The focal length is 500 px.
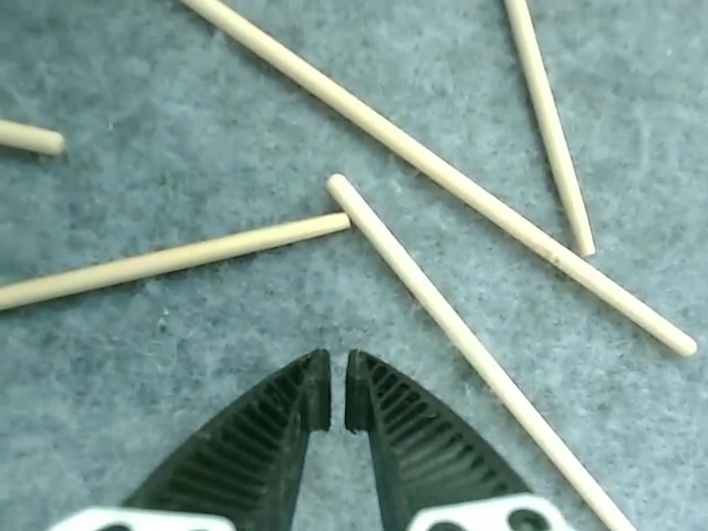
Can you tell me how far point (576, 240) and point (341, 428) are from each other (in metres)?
0.083

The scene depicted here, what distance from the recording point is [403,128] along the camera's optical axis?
0.138 m

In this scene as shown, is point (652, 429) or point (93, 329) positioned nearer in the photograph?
point (93, 329)

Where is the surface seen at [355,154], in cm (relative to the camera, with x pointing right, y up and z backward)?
(-0.3, 3.0, -13.5)

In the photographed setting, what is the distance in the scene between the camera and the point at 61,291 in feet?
0.393

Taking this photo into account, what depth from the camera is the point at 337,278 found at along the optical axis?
0.438ft

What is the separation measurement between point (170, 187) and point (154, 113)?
0.063ft

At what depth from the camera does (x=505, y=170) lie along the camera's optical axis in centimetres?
14.1

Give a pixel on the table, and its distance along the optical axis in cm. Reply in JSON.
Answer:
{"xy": [166, 366], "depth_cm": 12.6}

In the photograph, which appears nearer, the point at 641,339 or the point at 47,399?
the point at 47,399

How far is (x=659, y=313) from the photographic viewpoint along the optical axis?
147mm

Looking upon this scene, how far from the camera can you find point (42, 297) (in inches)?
4.70

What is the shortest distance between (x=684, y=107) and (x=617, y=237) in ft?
0.149

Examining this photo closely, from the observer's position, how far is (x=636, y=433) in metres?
0.144

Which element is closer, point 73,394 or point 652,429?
point 73,394

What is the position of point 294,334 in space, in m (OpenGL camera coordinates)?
(-0.019, -0.018, -0.131)

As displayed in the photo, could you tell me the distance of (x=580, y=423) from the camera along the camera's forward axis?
14.2 cm
